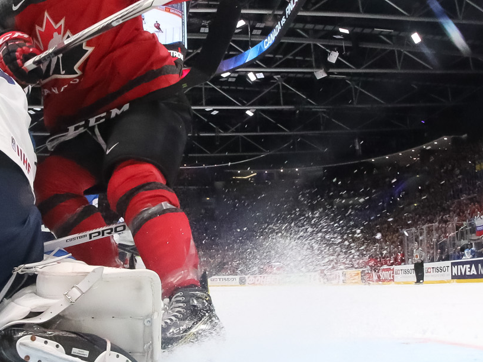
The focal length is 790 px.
Between the red hockey sock at pixel 155,223 and the hockey player in red jersey at pixel 109,87, the greater distance from the camera belongs to the hockey player in red jersey.
The point at 184,285 is at a depth of 2.06 m.
Along the camera's viewing axis, the black goalie skate at pixel 69,361 is 1.57 m out.
